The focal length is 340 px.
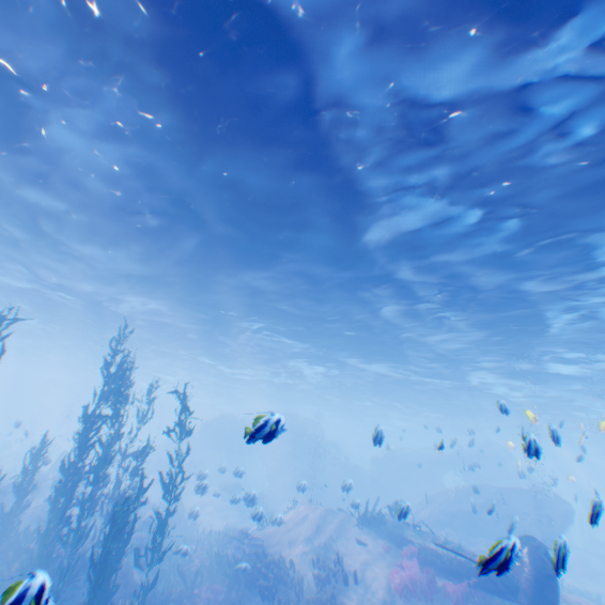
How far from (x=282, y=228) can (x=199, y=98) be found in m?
4.96

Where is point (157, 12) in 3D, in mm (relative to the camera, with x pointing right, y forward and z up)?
(-2729, 6262, 5446)

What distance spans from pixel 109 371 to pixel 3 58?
9.18 meters

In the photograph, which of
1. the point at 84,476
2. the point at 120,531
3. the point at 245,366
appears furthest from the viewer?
the point at 245,366

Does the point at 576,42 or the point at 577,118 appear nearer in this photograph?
the point at 576,42

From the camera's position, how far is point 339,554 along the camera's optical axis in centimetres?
1456

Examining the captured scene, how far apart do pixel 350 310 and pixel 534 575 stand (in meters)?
11.5

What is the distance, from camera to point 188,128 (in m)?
8.58

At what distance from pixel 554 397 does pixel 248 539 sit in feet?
85.6

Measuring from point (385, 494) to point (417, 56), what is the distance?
128ft

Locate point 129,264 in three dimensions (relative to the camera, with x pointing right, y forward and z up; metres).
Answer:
(-8.30, 16.11, 1.83)

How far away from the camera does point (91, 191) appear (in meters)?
11.4

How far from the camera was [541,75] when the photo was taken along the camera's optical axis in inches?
258

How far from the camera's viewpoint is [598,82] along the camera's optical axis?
6.56m

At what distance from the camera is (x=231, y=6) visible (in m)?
6.06

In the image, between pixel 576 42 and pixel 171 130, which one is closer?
pixel 576 42

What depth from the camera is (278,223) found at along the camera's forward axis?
1176 cm

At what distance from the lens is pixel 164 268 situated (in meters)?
16.1

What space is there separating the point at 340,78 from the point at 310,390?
3665 cm

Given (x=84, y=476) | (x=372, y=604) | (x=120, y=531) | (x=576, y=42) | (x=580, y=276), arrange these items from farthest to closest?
1. (x=580, y=276)
2. (x=372, y=604)
3. (x=84, y=476)
4. (x=120, y=531)
5. (x=576, y=42)

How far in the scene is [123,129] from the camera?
29.0 feet

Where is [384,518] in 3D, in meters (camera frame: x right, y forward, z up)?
(4.08, 17.53, -10.90)

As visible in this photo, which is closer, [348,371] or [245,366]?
[348,371]
